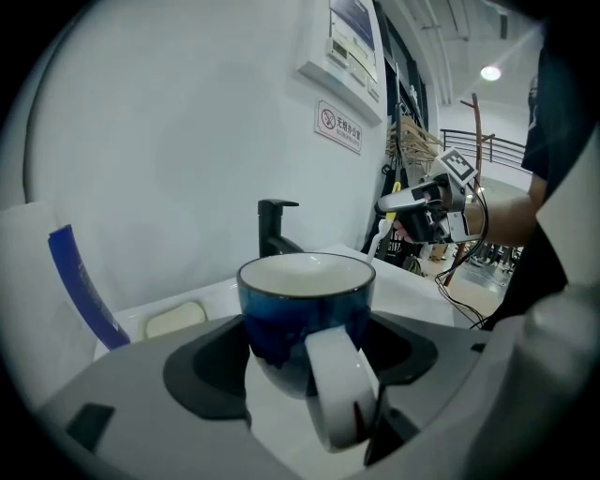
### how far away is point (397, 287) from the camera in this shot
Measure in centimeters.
Approximately 31.3 cm.

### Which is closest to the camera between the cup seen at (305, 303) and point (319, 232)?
Looks like the cup seen at (305, 303).

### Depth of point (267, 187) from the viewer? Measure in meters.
It's roughly 0.312 m from the lens.

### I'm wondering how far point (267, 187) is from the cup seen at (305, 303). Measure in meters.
Around 0.307 m, point to point.

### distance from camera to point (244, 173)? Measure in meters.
Point (244, 173) sits about 0.270 m away.

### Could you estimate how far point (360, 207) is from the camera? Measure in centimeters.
The depth is 58.3 cm.

